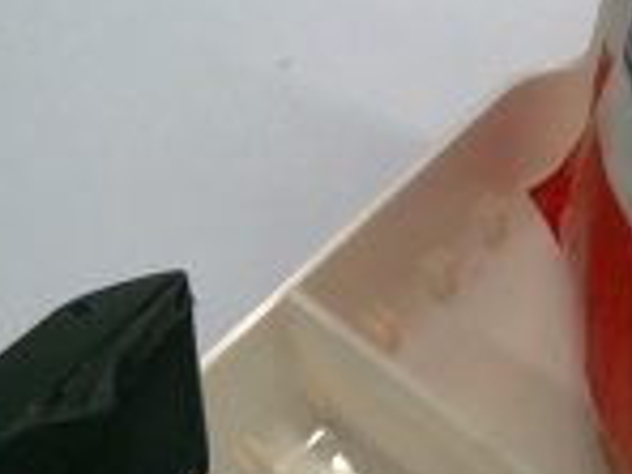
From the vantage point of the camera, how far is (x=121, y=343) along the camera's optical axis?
0.083 metres

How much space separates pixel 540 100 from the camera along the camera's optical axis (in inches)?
10.64

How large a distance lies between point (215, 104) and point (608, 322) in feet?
0.594

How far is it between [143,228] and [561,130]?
0.141 meters

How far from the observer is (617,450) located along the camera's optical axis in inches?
8.62

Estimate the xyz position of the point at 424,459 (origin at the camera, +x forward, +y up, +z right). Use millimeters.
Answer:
(232, -56, 28)

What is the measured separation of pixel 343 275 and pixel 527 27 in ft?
0.519

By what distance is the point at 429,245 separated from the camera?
27.2 cm

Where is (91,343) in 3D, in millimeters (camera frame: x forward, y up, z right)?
(81, -9, -17)

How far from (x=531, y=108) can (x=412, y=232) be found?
0.053 metres

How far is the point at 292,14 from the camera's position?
0.373 m

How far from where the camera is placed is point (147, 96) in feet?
1.179

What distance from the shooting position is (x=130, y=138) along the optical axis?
349 mm

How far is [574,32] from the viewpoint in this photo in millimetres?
346

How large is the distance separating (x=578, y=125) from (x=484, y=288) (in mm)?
58

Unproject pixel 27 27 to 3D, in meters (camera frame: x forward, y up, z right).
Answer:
(0.389, 0.080, -0.106)

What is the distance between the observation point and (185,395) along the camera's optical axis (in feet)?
0.301

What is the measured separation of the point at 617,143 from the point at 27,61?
0.801 feet
